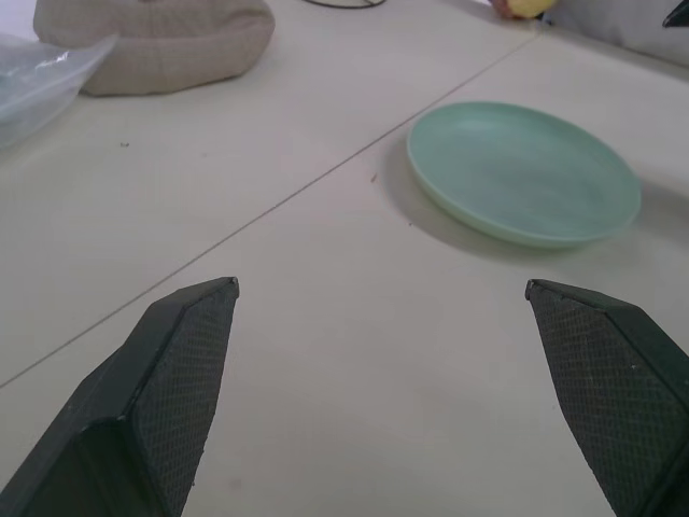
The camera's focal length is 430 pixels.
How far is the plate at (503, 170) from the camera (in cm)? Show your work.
True size ≈ 18.2 cm
Opposite edges: (407, 143), (638, 209)
Apparent size = √((638 − 407)² + (209 − 143)²) = 240 px
Depth = focal length × true size / apparent size = 430 × 18.2 / 240 = 32.6 cm
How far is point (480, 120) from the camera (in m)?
0.418
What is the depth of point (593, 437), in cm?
7.7
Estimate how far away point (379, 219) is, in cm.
31.8
